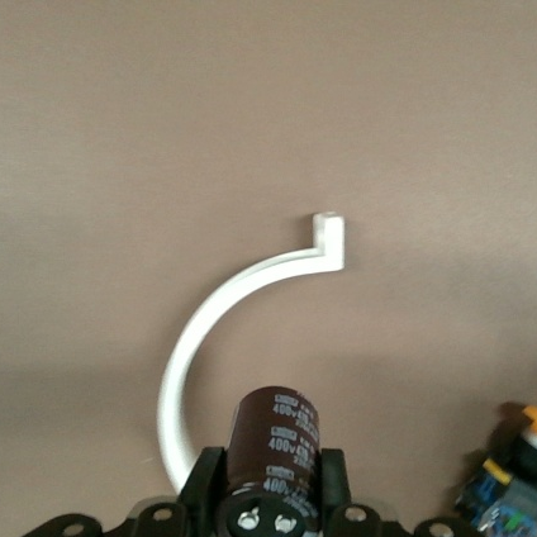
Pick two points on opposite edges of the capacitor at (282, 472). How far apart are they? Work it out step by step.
True size ≈ 2.4 cm
Edge pixels: (227, 472), (317, 472)
Apparent size = 317 − 227 = 90 px
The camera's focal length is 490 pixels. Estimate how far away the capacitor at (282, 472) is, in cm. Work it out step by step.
Distance = focal length × true size / apparent size = 490 × 2.4 / 90 = 13.1 cm
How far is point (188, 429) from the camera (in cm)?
24.8
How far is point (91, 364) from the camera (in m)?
0.237
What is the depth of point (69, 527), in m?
0.109
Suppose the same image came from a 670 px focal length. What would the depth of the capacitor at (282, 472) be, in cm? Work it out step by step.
Distance = focal length × true size / apparent size = 670 × 2.4 / 90 = 17.9 cm
